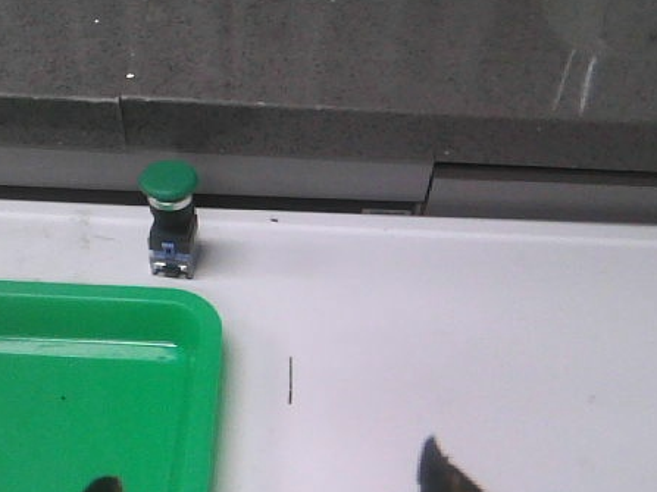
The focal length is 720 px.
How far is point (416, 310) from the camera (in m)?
0.497
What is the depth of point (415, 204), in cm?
57.4
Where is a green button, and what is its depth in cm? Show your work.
Pixel: (169, 181)
Opposite edges: (138, 181), (197, 181)
Size in the image = 197 - 138 = 59 px
True size ~ 3.8 cm
Distance = focal length * true size / size in the image = 720 * 3.8 / 59 = 46.4 cm
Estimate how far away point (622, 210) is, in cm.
56.1
